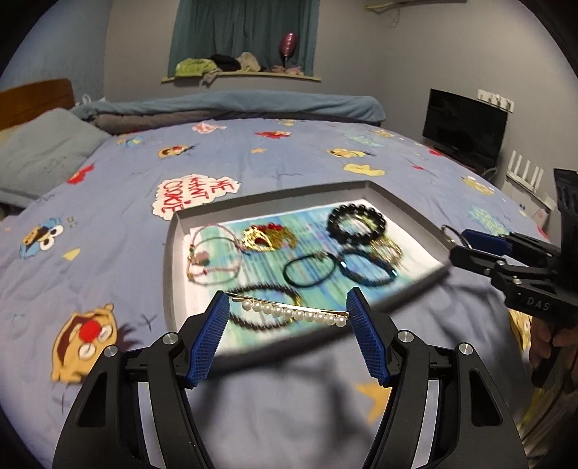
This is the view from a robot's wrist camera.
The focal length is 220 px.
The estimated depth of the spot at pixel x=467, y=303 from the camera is 179mm.
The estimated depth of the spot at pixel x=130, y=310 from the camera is 162mm.
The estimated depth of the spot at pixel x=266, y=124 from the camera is 880mm.
